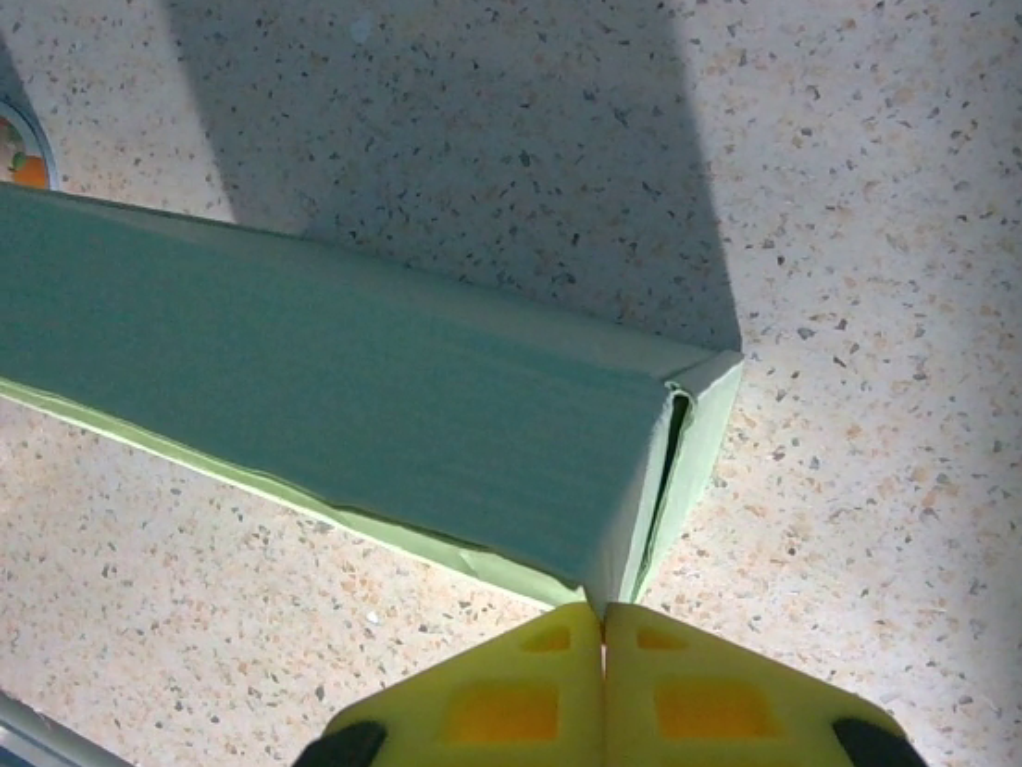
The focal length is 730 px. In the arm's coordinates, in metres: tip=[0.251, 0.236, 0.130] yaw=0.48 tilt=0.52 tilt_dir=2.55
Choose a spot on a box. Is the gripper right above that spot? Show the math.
Box: at (352, 406)
Going straight down, the gripper lands at: (715, 491)
Offset right in the image ≈ -0.049 m
Offset up in the image ≈ 0.029 m
Image right, in the arm's axes = (cos(yaw), sin(yaw)) = (cos(0.48), sin(0.48)) = (0.887, 0.462)
Image up, in the arm's axes = (-sin(yaw), cos(yaw)) = (-0.462, 0.887)
Move = offset right × image right + offset up × image up = -0.049 × (0.887, 0.462) + 0.029 × (-0.462, 0.887) = (-0.057, 0.003) m
New position = tip + move = (0.251, 0.236) + (-0.057, 0.003) = (0.194, 0.239) m
Distance to move = √((-0.057)² + 0.003²) = 0.057 m
Lined up (within 0.02 m)? 0.057 ≥ 0.02, so no
